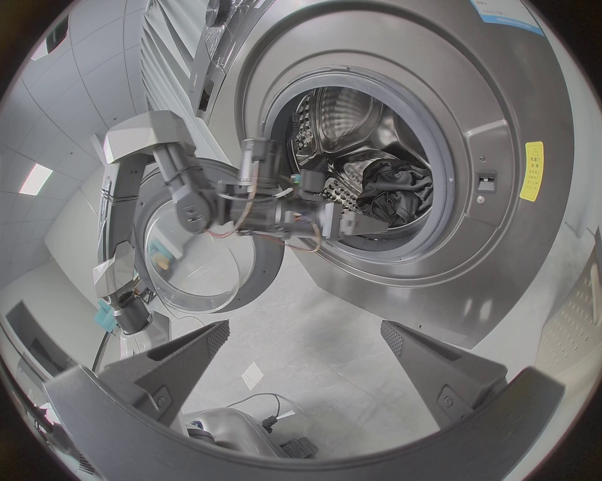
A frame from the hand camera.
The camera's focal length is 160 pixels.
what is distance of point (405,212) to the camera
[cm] 27.3 cm
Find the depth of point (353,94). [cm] 32.1 cm
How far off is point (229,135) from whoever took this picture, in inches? 12.2 in
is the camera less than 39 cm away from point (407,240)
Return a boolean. True
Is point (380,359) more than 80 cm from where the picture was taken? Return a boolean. False
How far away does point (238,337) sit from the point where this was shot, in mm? 704 mm
